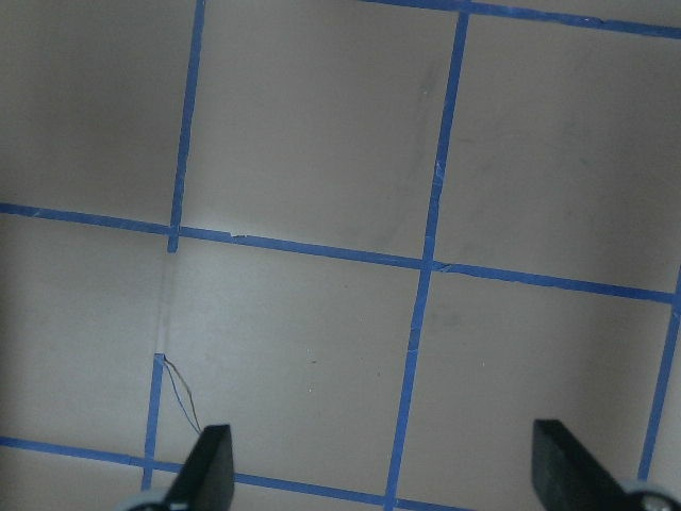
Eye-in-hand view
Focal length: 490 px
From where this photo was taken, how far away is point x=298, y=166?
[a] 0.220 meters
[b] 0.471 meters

b

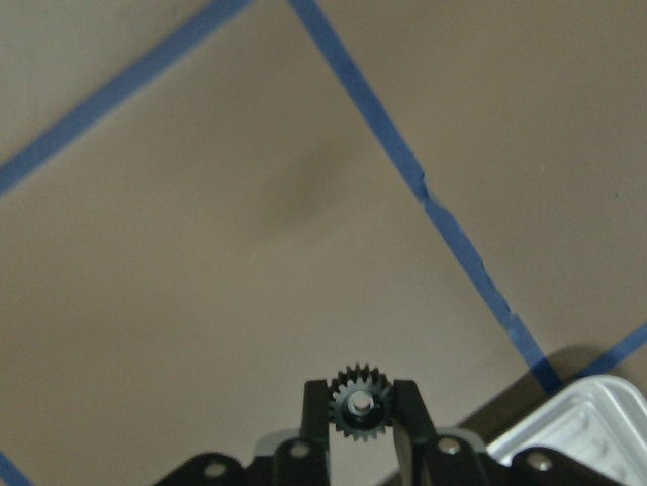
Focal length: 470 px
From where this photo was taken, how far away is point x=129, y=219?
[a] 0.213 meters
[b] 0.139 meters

a

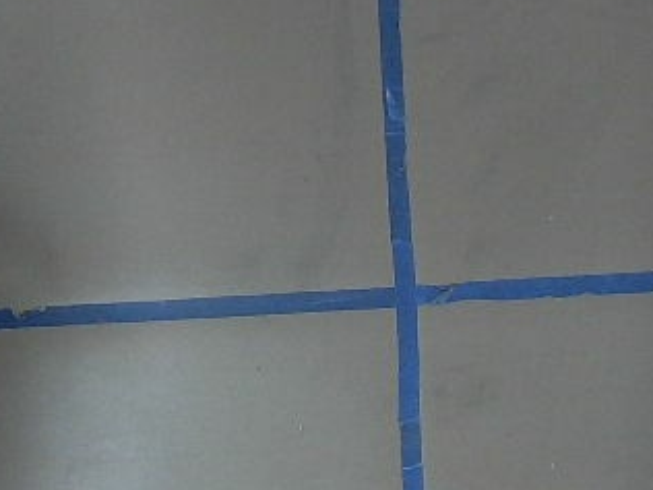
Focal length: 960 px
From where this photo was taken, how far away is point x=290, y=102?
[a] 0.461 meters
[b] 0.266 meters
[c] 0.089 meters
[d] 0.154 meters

a

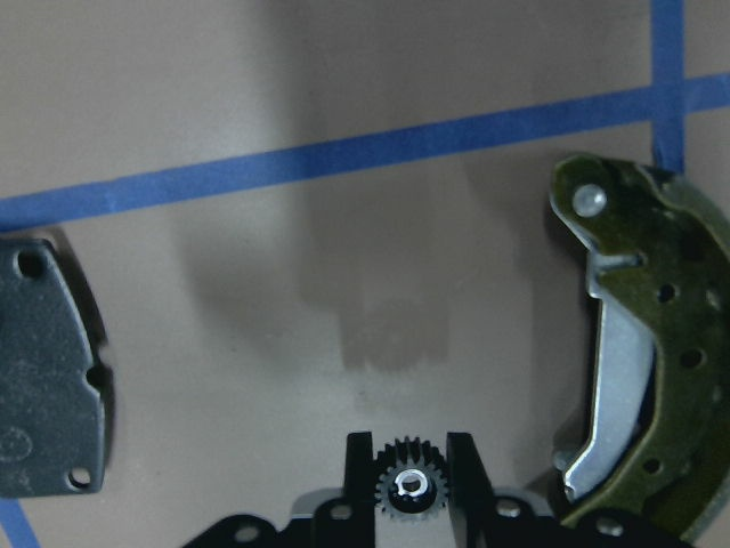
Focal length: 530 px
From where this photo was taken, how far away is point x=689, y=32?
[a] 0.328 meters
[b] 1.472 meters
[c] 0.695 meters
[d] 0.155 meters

d

